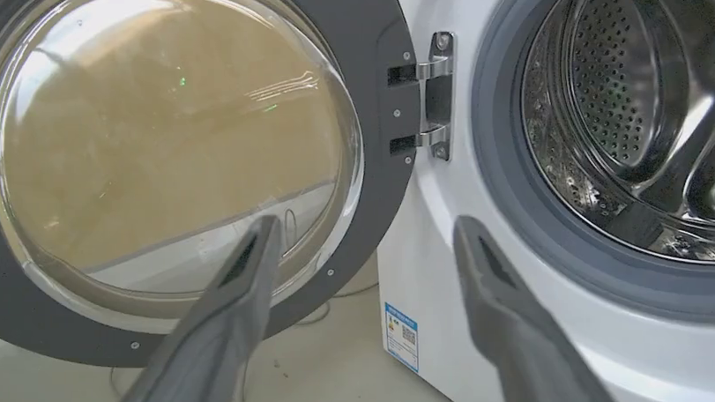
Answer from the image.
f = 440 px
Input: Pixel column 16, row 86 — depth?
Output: about 0.303 m
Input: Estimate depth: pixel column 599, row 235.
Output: about 0.477 m
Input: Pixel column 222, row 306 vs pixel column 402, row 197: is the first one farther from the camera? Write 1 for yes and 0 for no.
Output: 0
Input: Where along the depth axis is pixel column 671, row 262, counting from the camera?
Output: about 0.401 m
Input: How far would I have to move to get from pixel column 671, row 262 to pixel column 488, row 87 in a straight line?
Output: about 0.242 m
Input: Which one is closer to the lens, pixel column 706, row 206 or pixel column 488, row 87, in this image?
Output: pixel column 488, row 87
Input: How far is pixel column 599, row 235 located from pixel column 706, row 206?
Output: about 0.322 m
